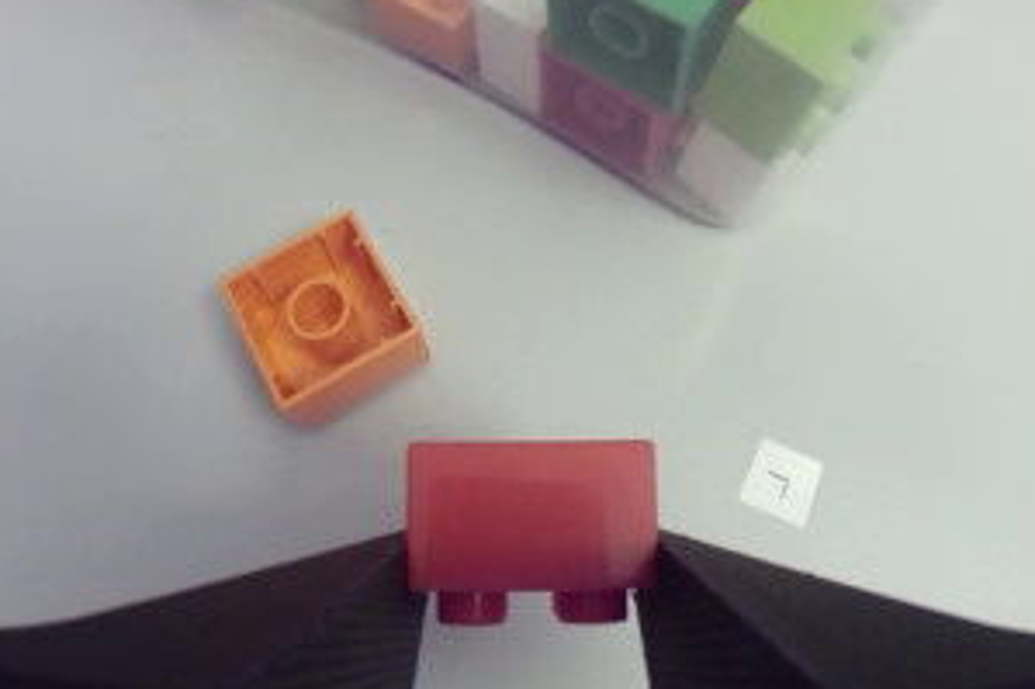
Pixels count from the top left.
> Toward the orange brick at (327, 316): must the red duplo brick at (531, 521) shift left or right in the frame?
Left
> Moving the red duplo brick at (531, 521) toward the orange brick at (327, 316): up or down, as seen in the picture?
Up
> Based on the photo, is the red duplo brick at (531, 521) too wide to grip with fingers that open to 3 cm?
No
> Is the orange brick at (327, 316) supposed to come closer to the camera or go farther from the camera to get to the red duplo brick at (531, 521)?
Closer
